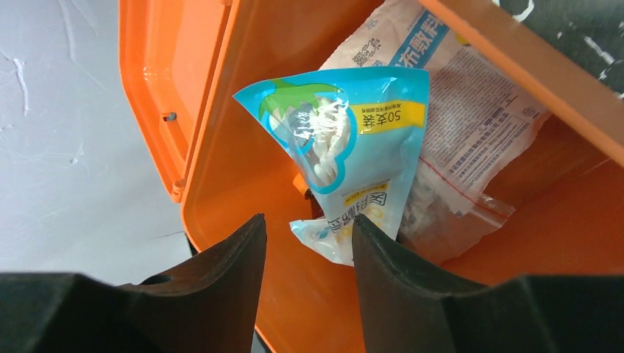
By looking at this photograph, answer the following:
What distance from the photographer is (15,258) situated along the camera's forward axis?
1.217ft

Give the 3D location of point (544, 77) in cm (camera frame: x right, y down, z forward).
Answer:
(6.2, -2.7, 8.5)

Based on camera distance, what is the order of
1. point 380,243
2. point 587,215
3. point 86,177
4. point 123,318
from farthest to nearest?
point 86,177, point 587,215, point 380,243, point 123,318

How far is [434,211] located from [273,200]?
0.15 metres

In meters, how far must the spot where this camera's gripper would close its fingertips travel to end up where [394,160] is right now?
0.05

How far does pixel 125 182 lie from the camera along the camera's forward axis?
17.63 inches

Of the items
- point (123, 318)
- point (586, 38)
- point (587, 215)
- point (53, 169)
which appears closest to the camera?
point (123, 318)

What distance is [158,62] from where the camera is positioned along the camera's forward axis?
0.964ft

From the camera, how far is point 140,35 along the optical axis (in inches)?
10.90

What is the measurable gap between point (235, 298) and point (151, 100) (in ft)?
0.85

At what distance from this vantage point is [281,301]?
0.775 ft

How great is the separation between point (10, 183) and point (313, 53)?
1.281 ft

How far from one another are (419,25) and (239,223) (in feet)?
0.62

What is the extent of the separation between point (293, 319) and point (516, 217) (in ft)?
0.53

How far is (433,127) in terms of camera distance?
0.522ft

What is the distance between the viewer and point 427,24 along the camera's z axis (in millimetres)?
171

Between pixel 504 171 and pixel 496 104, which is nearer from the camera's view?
pixel 496 104

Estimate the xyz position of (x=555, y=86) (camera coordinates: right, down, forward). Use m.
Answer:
(0.064, -0.025, 0.083)

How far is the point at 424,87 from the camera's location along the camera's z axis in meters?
0.13

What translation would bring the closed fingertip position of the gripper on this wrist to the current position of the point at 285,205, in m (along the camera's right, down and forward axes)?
(-0.023, 0.004, 0.137)

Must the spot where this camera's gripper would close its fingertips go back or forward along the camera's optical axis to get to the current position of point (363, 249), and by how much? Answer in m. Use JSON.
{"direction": "back", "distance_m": 0.033}

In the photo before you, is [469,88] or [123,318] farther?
[469,88]

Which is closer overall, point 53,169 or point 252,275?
point 252,275

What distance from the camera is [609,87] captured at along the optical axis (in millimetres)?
156

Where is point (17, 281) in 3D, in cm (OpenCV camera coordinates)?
(-3.2, 1.1, 3.4)

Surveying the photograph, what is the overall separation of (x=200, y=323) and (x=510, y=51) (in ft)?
0.33

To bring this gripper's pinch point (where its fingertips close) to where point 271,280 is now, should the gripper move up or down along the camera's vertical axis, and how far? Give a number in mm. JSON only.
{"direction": "down", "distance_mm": 58}
